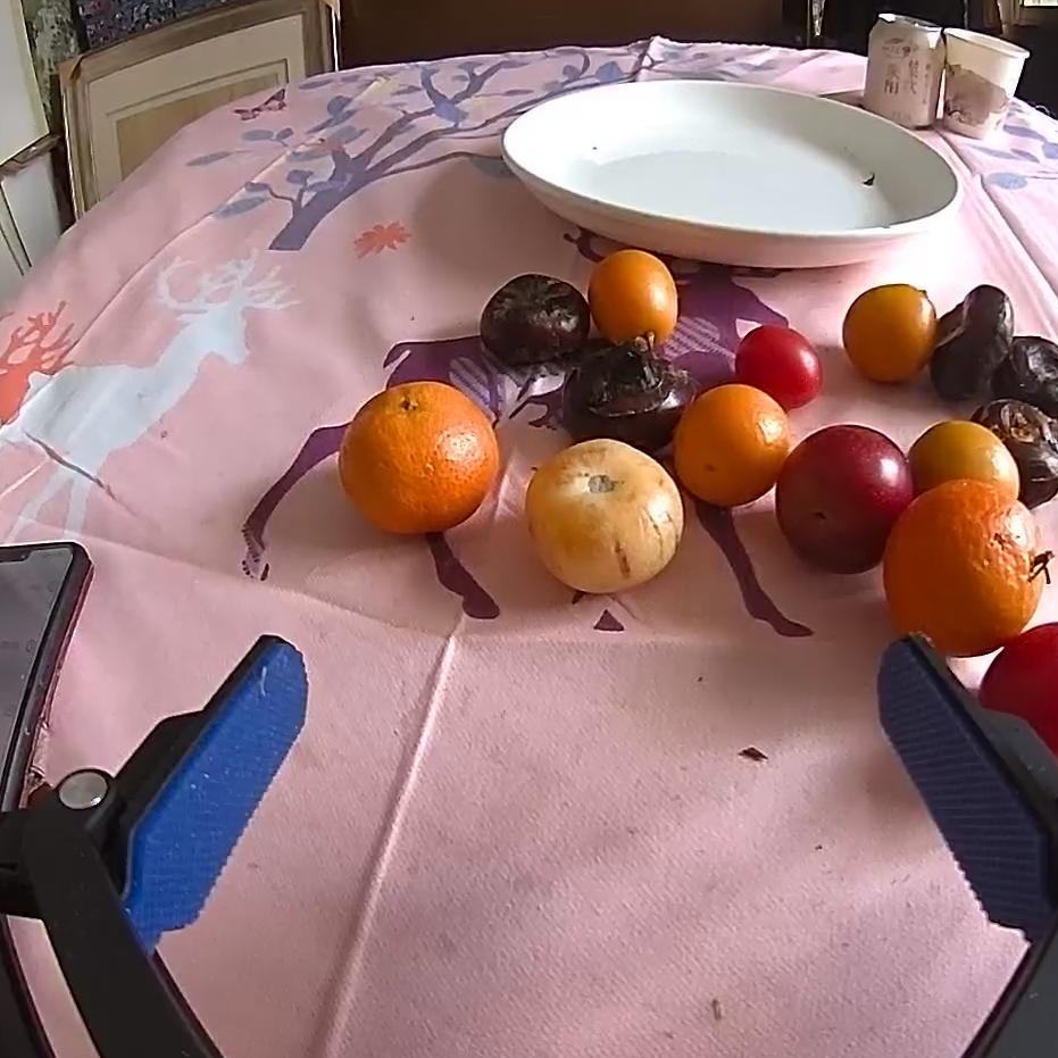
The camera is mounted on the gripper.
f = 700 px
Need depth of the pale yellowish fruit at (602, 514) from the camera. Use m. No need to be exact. 0.17
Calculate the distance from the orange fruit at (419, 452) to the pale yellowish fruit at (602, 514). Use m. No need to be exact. 0.05
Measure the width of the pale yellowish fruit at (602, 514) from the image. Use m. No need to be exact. 0.04
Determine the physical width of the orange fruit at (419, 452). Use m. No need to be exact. 0.05
